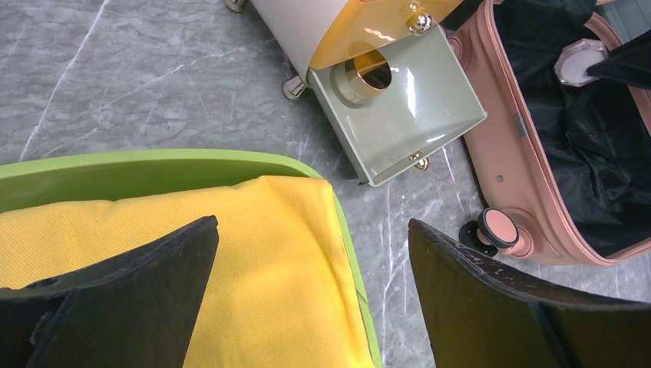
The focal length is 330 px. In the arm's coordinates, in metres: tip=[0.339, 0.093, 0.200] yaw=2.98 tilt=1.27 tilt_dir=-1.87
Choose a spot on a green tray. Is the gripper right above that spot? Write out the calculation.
Green tray: pixel (127, 174)
Where the gripper would land: (254, 256)
Gap right in the image ≈ -0.092 m
Gap up in the image ≈ 0.051 m
Image right, in the arm's axes = (cos(yaw), sin(yaw)) = (cos(2.98), sin(2.98)) = (-0.987, 0.161)
Image up, in the arm's axes = (-sin(yaw), cos(yaw)) = (-0.161, -0.987)
Move = gap right * image right + gap up * image up = -0.092 * (-0.987, 0.161) + 0.051 * (-0.161, -0.987) = (0.083, -0.065) m
Goal = tip + move = (0.339, 0.093) + (0.083, -0.065) = (0.422, 0.028) m
Length of the move = sqrt(0.083^2 + (-0.065)^2) = 0.105 m
Lined up (within 0.02 m)? 0.105 >= 0.02, so no
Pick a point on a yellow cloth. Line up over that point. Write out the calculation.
Yellow cloth: pixel (279, 320)
Where the gripper would land: (254, 256)
Gap right in the image ≈ 0.020 m
Gap up in the image ≈ -0.043 m
Image right, in the arm's axes = (cos(yaw), sin(yaw)) = (cos(2.98), sin(2.98)) = (-0.987, 0.161)
Image up, in the arm's axes = (-sin(yaw), cos(yaw)) = (-0.161, -0.987)
Move = gap right * image right + gap up * image up = 0.020 * (-0.987, 0.161) + (-0.043) * (-0.161, -0.987) = (-0.013, 0.046) m
Goal = tip + move = (0.339, 0.093) + (-0.013, 0.046) = (0.326, 0.139) m
Length of the move = sqrt((-0.013)^2 + 0.046^2) = 0.048 m
Lined up before the move (within 0.02 m)? 0.048 >= 0.02, so no
